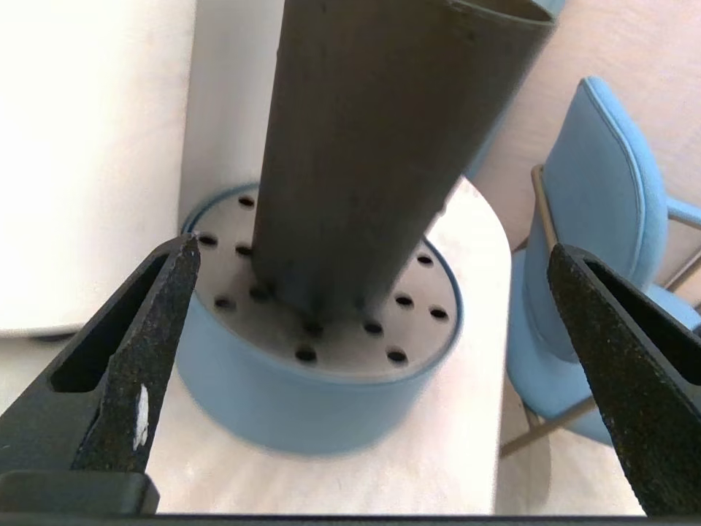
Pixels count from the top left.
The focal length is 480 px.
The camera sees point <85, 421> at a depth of 7 centimeters.
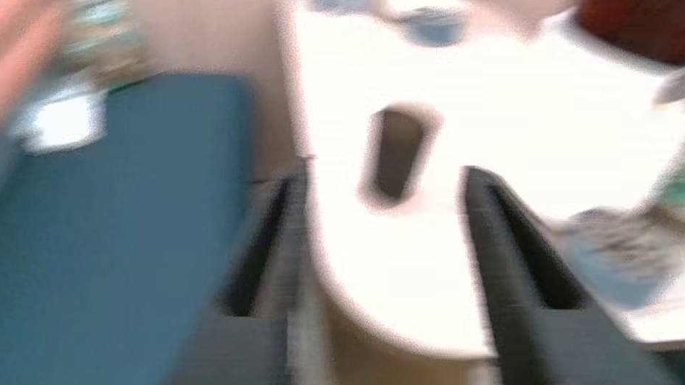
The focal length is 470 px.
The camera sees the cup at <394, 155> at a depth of 58 centimeters.
